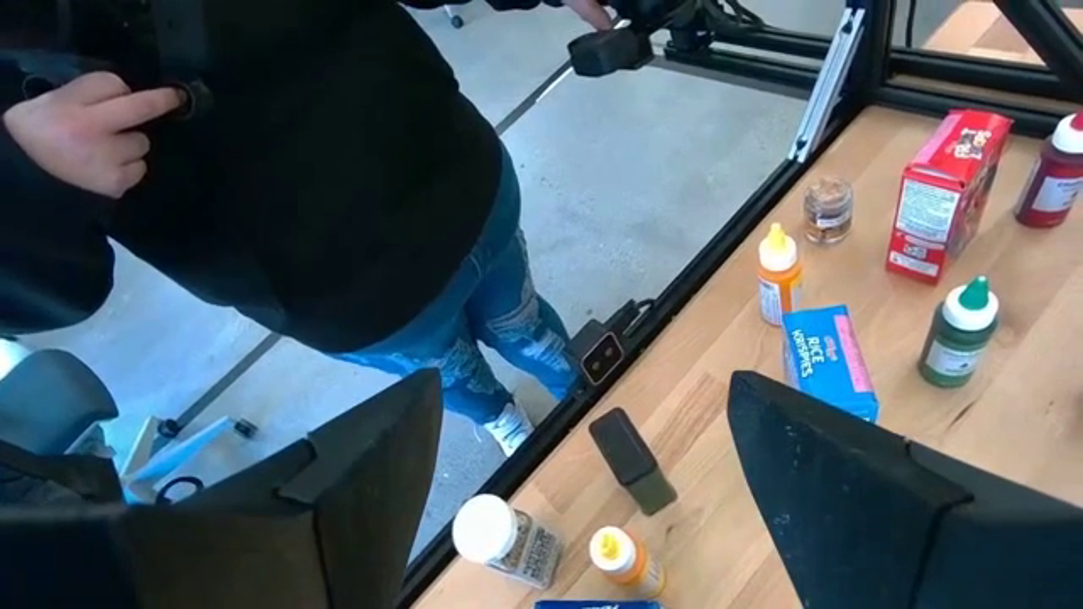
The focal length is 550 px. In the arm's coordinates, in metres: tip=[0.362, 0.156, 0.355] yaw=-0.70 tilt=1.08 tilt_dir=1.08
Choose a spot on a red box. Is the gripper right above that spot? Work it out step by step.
Red box: at (950, 175)
Spot straight below the gripper: below the picture
Error right in the picture ~ 0.207 m
Error up in the picture ~ 0.258 m
Picture right, in the arm's axes = (cos(yaw), sin(yaw)) = (cos(-0.70), sin(-0.70)) = (0.765, -0.644)
Picture up, in the arm's axes = (-sin(yaw), cos(yaw)) = (0.644, 0.765)
Move = error right * picture right + error up * picture up = 0.207 * (0.765, -0.644) + 0.258 * (0.644, 0.765) = (0.325, 0.064) m
Target = tip + move = (0.362, 0.156) + (0.325, 0.064) = (0.687, 0.220) m
Distance to move = sqrt(0.325**2 + 0.064**2) = 0.331 m
Lined up (within 0.02 m)? 0.331 >= 0.02, so no
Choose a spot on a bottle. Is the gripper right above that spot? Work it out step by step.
Bottle: at (965, 320)
Spot straight below the gripper: below the picture
Error right in the picture ~ 0.181 m
Error up in the picture ~ 0.161 m
Picture right, in the arm's axes = (cos(yaw), sin(yaw)) = (cos(-0.70), sin(-0.70)) = (0.765, -0.644)
Picture up, in the arm's axes = (-sin(yaw), cos(yaw)) = (0.644, 0.765)
Move = error right * picture right + error up * picture up = 0.181 * (0.765, -0.644) + 0.161 * (0.644, 0.765) = (0.242, 0.007) m
Target = tip + move = (0.362, 0.156) + (0.242, 0.007) = (0.604, 0.163) m
Distance to move = sqrt(0.242**2 + 0.007**2) = 0.242 m
Lined up (within 0.02 m)? 0.242 >= 0.02, so no
